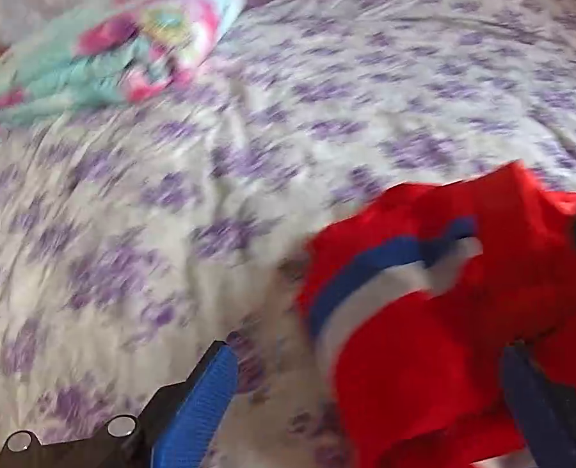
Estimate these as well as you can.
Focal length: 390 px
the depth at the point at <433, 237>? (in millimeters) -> approximately 191 millimetres
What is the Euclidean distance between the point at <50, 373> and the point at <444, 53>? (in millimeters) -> approximately 646 millimetres
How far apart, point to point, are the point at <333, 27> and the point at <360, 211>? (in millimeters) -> approximately 504 millimetres
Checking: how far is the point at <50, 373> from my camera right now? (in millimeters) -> approximately 184 millimetres
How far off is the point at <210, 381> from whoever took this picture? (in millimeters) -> approximately 100 millimetres
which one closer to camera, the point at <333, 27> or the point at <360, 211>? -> the point at <360, 211>
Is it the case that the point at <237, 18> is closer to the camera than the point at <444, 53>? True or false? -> false
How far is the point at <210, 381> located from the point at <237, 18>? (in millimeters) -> approximately 764 millimetres
